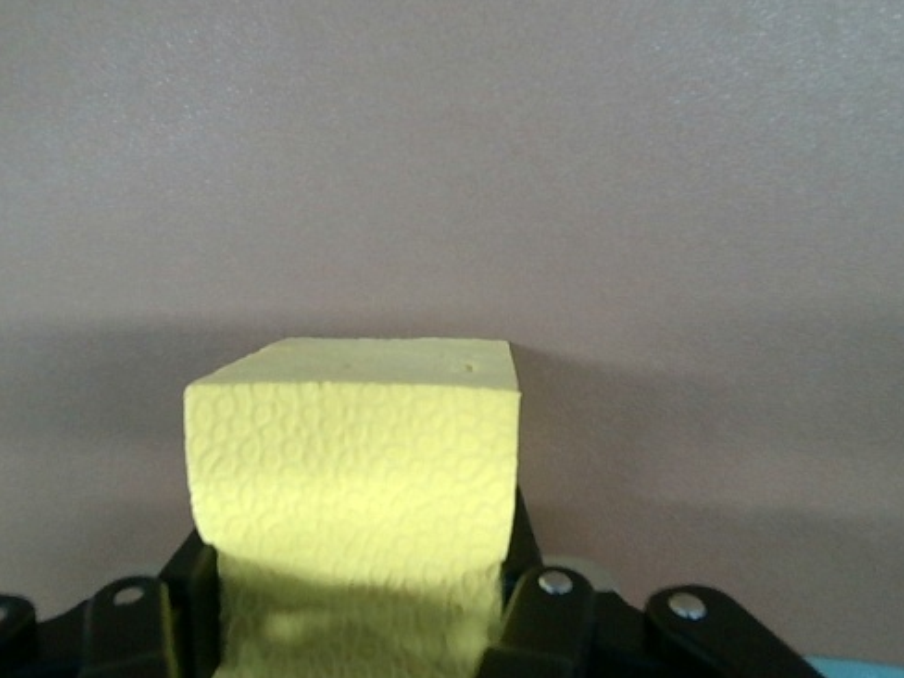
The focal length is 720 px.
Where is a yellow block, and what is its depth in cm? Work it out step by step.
Position in the image: (352, 460)
Endpoints: (195, 517), (512, 517)
Apparent span = 512 - 195 = 317 px
Real span ≈ 5.3 cm
Distance from the camera = focal length × real span / apparent span = 720 × 5.3 / 317 = 12.0 cm
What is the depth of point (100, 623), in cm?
10.6
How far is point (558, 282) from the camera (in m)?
0.18
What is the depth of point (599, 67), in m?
0.17
